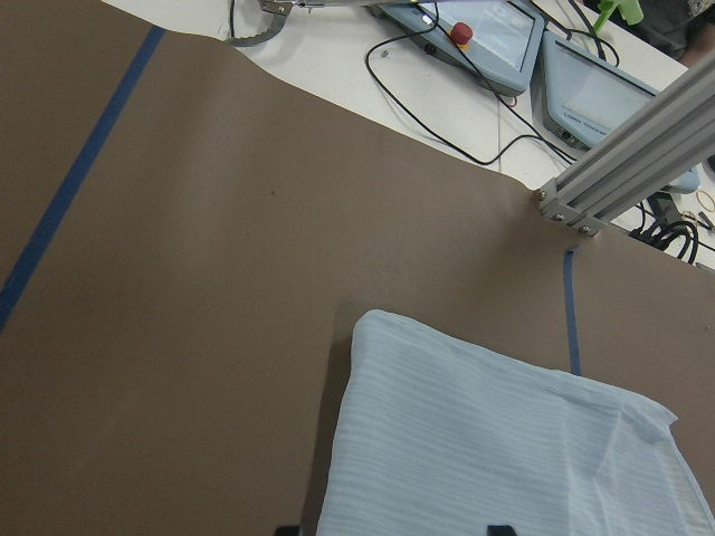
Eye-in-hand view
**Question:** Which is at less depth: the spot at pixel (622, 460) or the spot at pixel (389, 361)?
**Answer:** the spot at pixel (389, 361)

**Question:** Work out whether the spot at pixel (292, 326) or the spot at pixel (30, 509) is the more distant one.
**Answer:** the spot at pixel (292, 326)

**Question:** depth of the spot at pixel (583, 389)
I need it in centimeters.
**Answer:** roughly 40.9cm

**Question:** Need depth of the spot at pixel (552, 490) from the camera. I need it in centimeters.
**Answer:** roughly 36.4cm

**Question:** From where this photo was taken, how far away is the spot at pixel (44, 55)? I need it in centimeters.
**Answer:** roughly 35.4cm

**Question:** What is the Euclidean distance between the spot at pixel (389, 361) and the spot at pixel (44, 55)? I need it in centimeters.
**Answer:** roughly 31.5cm

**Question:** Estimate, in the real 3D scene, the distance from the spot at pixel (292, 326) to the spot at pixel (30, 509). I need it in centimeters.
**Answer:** roughly 16.6cm

